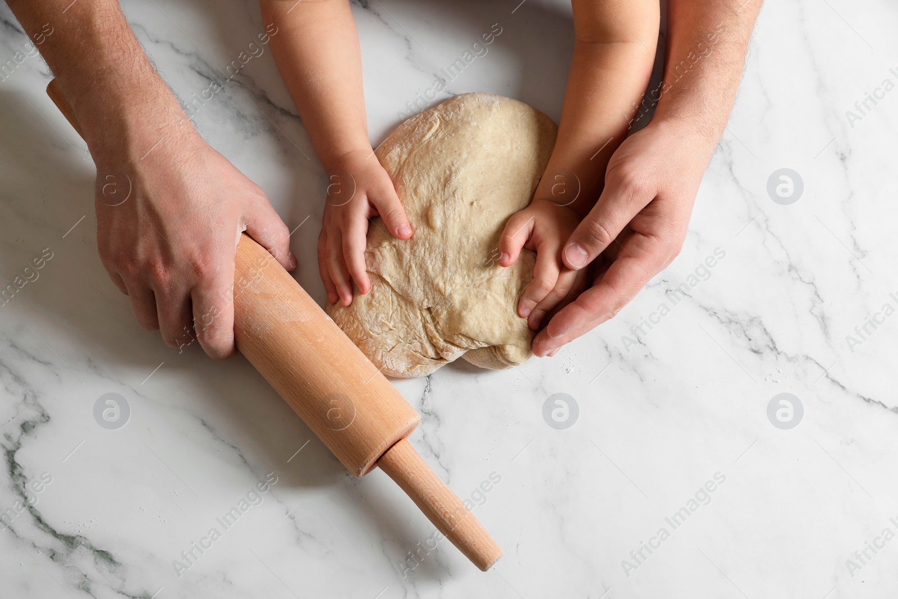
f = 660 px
how long is the raw dough at 451,239 actually, not in the image
Round it.
approximately 0.20 metres
Before I do anything, I need to know how wide the wooden rolling pin at 334,385 is. Round it.
approximately 0.05 metres
Longest side of the wooden rolling pin at 334,385 — how long? Round it.
approximately 0.41 metres
what is distance of the wooden rolling pin at 334,385 to the camera
Round it.
approximately 0.41 metres
